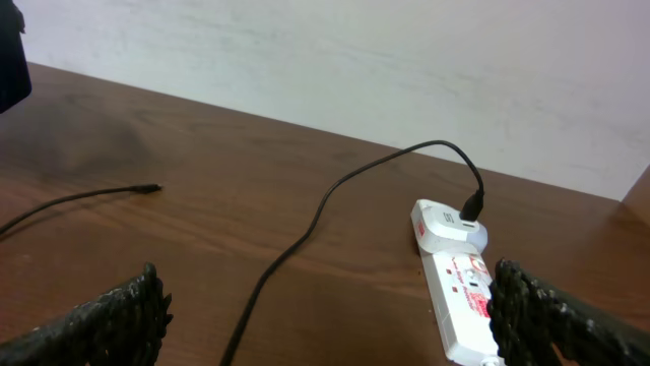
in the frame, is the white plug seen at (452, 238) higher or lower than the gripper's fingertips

higher

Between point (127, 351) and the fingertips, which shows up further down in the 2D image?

point (127, 351)

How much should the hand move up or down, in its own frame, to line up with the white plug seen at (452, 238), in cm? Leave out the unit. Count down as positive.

12.3

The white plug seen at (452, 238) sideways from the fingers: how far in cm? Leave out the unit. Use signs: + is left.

-13.3

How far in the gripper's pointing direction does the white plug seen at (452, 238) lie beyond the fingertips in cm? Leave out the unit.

21.3

